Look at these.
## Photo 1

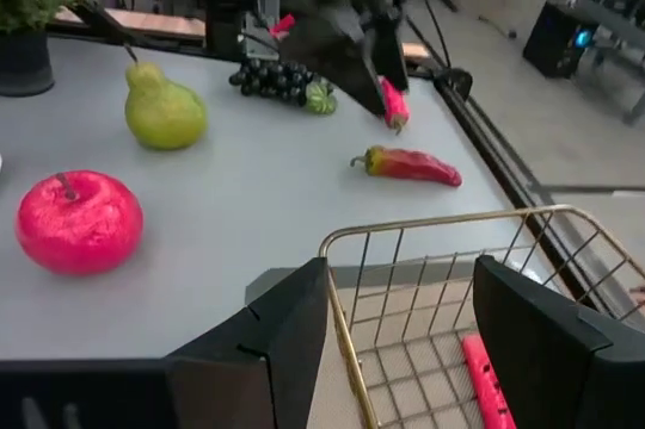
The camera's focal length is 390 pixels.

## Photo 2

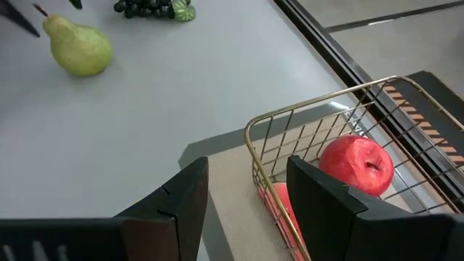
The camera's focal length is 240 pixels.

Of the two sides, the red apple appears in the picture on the right.
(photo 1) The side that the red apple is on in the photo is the left.
